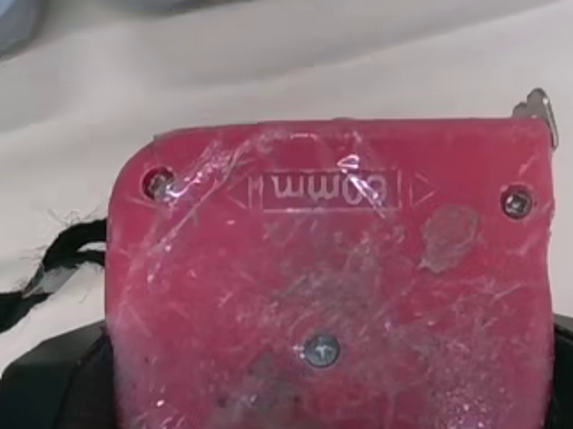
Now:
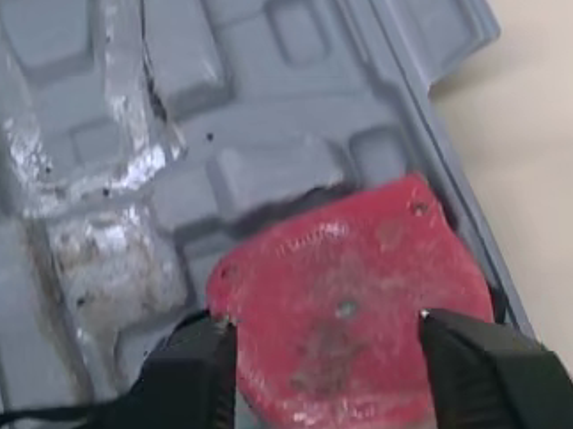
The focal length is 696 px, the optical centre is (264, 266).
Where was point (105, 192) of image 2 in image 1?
out of view
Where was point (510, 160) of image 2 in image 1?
out of view
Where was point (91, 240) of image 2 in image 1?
out of view
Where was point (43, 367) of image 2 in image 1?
out of view
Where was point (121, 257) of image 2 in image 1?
out of view
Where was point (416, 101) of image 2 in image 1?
out of view
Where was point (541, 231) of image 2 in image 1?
out of view
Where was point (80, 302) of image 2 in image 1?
out of view
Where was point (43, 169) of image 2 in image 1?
out of view
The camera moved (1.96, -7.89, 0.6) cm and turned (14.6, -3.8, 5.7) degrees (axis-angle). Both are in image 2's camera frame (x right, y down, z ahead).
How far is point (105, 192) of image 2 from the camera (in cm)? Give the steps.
Same point in image 1: out of view, so can't triangulate
Estimated depth ≈ 18.9 cm
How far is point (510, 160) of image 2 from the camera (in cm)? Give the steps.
Same point in image 1: out of view, so can't triangulate
Estimated depth ≈ 18.4 cm
